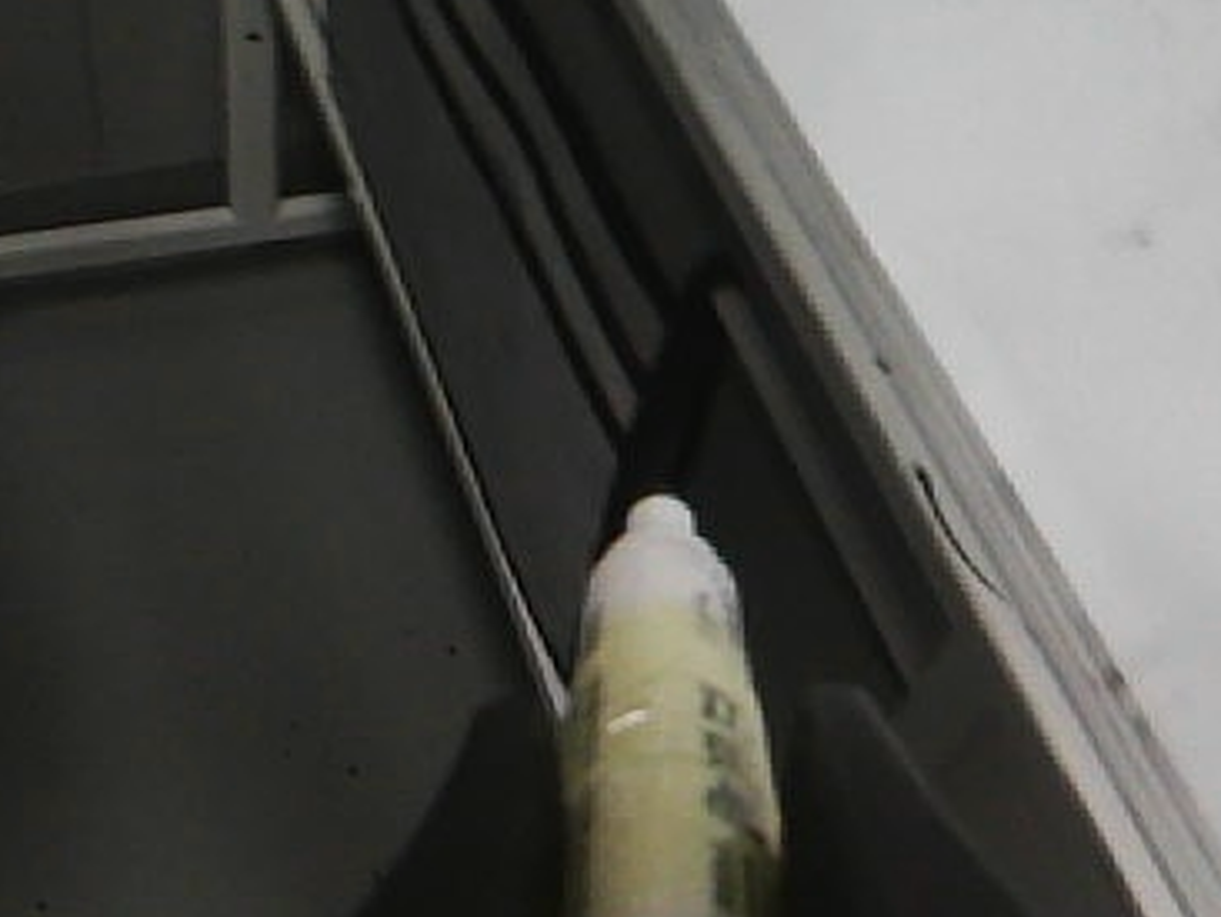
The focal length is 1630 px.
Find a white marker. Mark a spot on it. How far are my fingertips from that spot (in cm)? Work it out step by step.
Where the fingertips would meet: at (687, 825), depth ≈ 11.7 cm
White marker: at (665, 785), depth ≈ 10.2 cm
Ahead = object depth - fingertip depth = 10.2 - 11.7 = -1.5 cm
Right of the fingertips ≈ -0.1 cm
Down from the fingertips ≈ -0.7 cm
Straight-line distance = √(ahead² + right² + down²) = √((-1.5)² + (-0.1)² + (-0.7)²) = 1.7 cm
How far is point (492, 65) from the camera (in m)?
0.653
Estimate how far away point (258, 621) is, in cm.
120.8
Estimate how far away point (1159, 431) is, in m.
0.314
